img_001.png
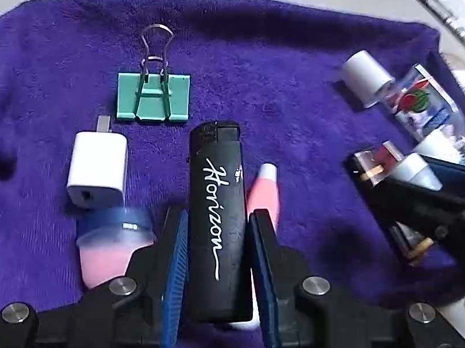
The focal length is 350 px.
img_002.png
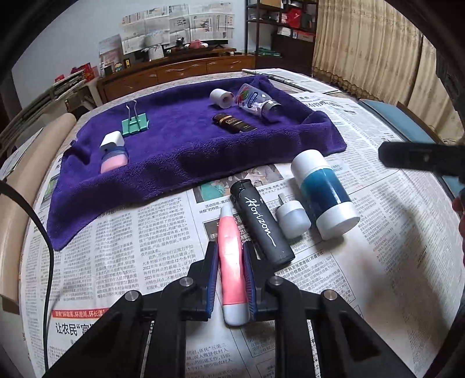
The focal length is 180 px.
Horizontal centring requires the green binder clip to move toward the right.
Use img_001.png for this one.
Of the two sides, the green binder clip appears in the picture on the left.
